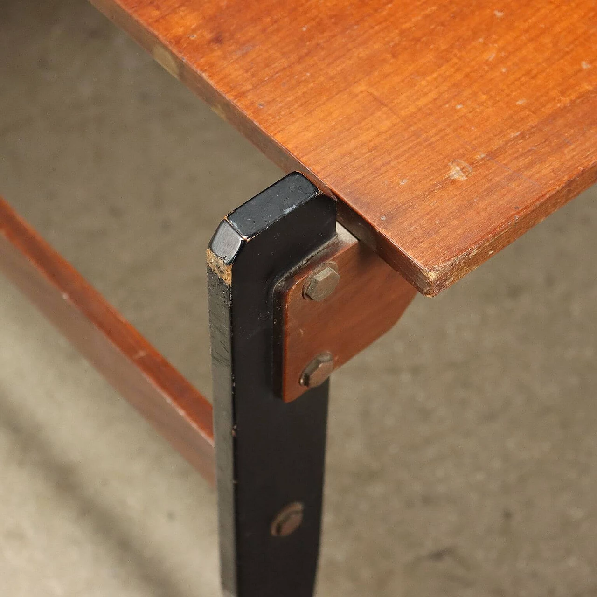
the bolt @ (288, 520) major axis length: 1.6 cm.
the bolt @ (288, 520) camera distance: 57.7 cm.
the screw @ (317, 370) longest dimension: 1.3 cm.
